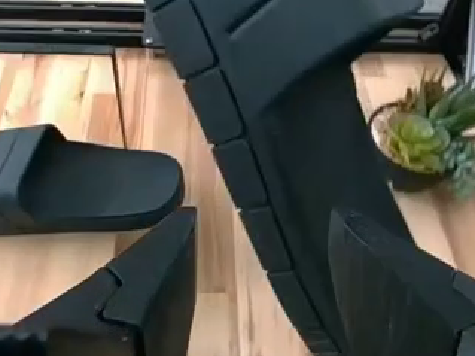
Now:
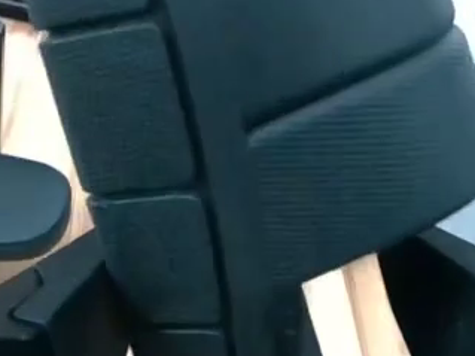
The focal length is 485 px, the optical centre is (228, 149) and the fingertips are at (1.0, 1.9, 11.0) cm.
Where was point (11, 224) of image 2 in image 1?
[140, 199]
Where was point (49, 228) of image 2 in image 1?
[168, 200]
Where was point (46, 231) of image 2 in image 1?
[166, 203]
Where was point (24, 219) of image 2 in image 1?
[149, 194]
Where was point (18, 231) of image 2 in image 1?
[145, 204]
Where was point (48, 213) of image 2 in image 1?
[166, 189]
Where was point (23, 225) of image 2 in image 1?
[149, 199]
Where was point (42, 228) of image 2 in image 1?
[162, 201]
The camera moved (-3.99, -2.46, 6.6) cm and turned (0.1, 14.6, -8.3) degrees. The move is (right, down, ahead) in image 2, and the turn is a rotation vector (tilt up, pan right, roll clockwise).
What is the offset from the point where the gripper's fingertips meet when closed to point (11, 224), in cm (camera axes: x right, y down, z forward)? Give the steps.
In image 1: (140, 199)
Lens distortion: small
Without the rotation = (140, 199) rotated by (-0.1, -14.6, 8.3) degrees = (-4, 180)
Parallax in y = 180 - 224 = -44 px
Pixels from centre = 180 - 149 = 31 px
Depth = (focal length * move down - pixels from centre * move ahead) / parallax = (485 * (-2.46) - 31 * 6.6) / (-44) = (-1193.1 - 204.6) / (-44) = -1397.7 / (-44) = 31.8 cm
Right of the camera = (x - centre x) * depth / focal length = (11 - 228) * 31.8 / 485 = -14.2 cm
Down from the camera = (y - centre y) * depth / focal length = (224 - 149) * 31.8 / 485 = 4.9 cm
Offset = (right, down, depth) - fingertips = (-14.2, 4.9, 31.8) - (1.0, 1.9, 11.0) = (-15.2, 3.0, 20.8) cm
Would the fingertips close on that exact spot? no
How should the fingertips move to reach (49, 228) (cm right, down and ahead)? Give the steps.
In image 1: (168, 200)
Lens distortion: small
Without the rotation = (168, 200) rotated by (-0.1, -14.6, 8.3) degrees = (28, 185)
Parallax in y = 185 - 228 = -43 px
Pixels from centre = 185 - 149 = 36 px
Depth = (focal length * move down - pixels from centre * move ahead) / parallax = (485 * (-2.46) - 36 * 6.6) / (-43) = (-1193.1 - 237.6) / (-43) = -1430.7 / (-43) = 33.3 cm
Right of the camera = (x - centre x) * depth / focal length = (49 - 228) * 33.3 / 485 = -12.3 cm
Down from the camera = (y - centre y) * depth / focal length = (228 - 149) * 33.3 / 485 = 5.4 cm
Offset = (right, down, depth) - fingertips = (-12.3, 5.4, 33.3) - (1.0, 1.9, 11.0) = (-13.3, 3.5, 22.3) cm
Would the fingertips close on that exact spot? no
